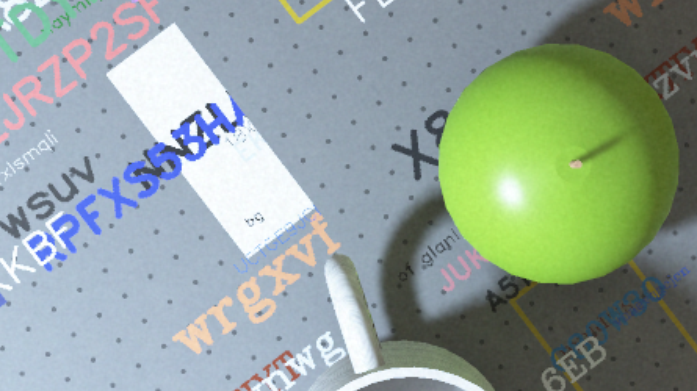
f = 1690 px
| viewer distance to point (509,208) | 53.3 cm. |
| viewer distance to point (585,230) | 53.2 cm. |
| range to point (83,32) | 59.9 cm. |
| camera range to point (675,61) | 60.0 cm. |
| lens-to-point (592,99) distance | 53.1 cm. |
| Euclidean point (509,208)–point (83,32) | 17.0 cm. |
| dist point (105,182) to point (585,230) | 17.5 cm. |
